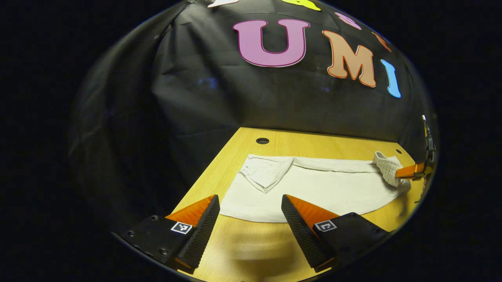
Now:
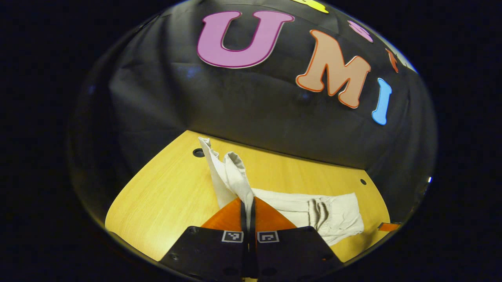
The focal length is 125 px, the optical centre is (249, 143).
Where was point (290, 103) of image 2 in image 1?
[327, 90]
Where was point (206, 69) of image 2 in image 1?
[255, 70]
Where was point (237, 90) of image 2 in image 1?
[284, 84]
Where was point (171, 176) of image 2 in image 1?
[238, 162]
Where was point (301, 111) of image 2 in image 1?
[337, 95]
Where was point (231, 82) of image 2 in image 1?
[278, 78]
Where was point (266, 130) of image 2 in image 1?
[314, 116]
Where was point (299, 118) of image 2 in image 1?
[337, 102]
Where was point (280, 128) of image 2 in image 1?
[325, 113]
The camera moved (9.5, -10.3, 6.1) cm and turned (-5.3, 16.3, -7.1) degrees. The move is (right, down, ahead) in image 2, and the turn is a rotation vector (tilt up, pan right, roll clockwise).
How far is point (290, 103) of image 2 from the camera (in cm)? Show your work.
Same point in image 1: (327, 90)
Lens distortion: too large to triangulate
Depth by eye ≈ 42.1 cm
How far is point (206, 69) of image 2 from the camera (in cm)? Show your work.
Same point in image 1: (255, 70)
Lens distortion: too large to triangulate
Depth by eye ≈ 34.6 cm
